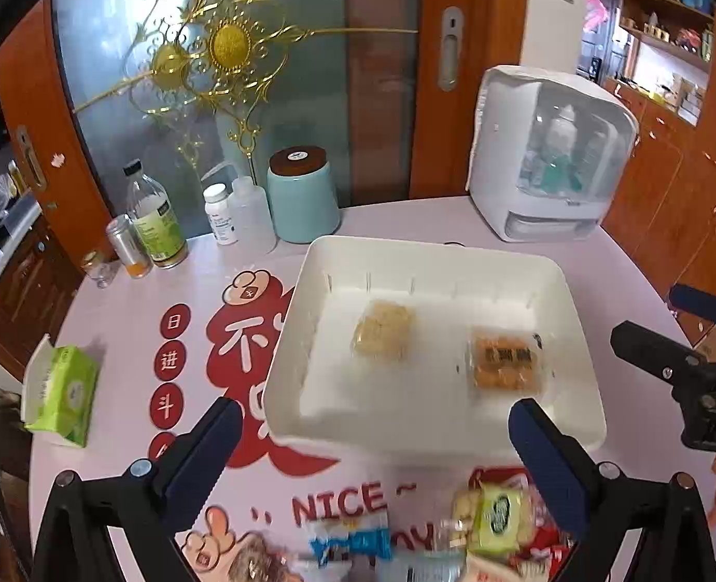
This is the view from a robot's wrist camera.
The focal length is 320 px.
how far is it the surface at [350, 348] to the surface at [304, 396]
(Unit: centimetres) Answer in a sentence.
The vector from the surface at [350, 348] to the surface at [304, 396] has a length of 8.1 cm.

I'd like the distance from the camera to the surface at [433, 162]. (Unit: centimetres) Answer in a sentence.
From where the picture was taken, the surface at [433, 162] is about 57.2 cm away.

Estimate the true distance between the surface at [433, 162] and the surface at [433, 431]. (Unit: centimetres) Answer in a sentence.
The surface at [433, 162] and the surface at [433, 431] are 48.3 cm apart.

